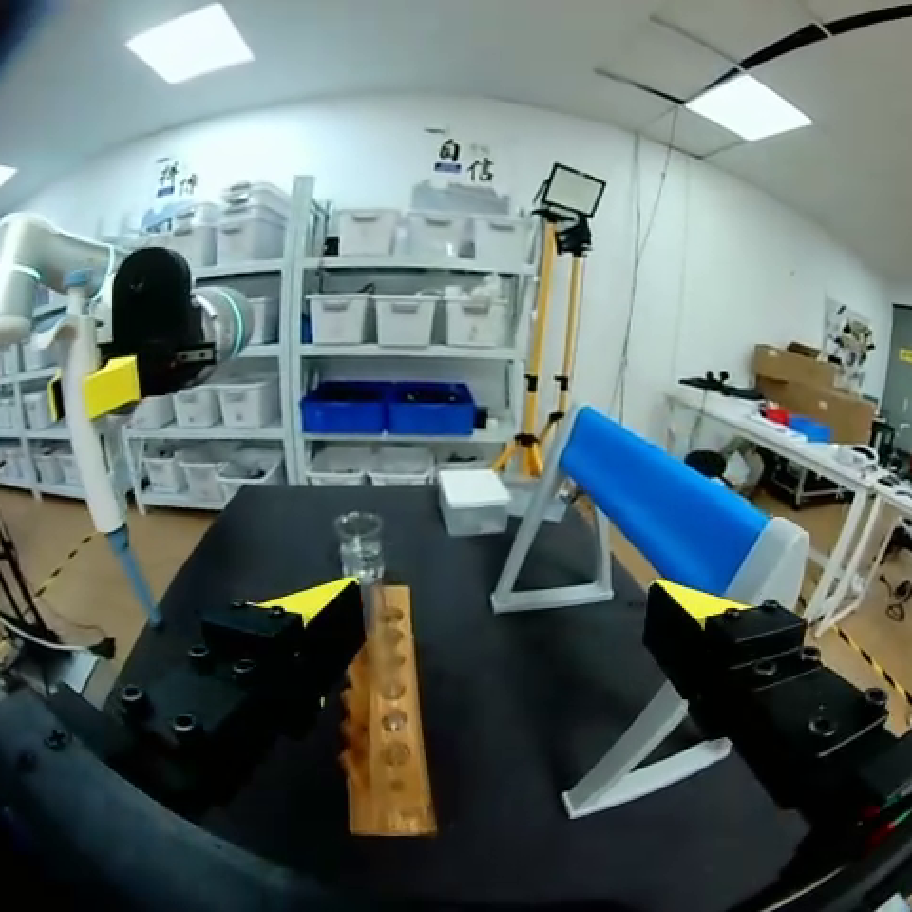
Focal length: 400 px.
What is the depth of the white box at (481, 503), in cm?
65.5
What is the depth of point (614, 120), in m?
2.001
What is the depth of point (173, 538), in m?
1.560
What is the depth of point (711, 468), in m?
1.796
